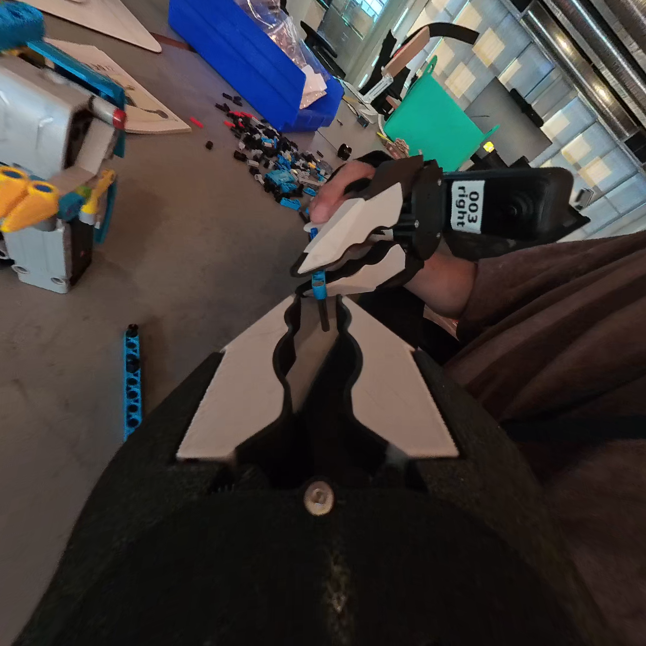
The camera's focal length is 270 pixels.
Give the range difference of the surface at x=85, y=43 relative to the surface at x=24, y=93. -> The difference in camera distance, the surface at x=85, y=43 minus the surface at x=24, y=93, is 8.6 inches.
What's the depth of the surface at x=176, y=138 in this frame? -> The surface at x=176, y=138 is at a depth of 12.7 inches.
How far away does the surface at x=311, y=403 sit from the point where this was shot? -> The range from the camera to the surface at x=311, y=403 is 8.6 inches.
Is the surface at x=221, y=267 nearer the camera than the surface at x=167, y=275 is? Yes or no? -> no
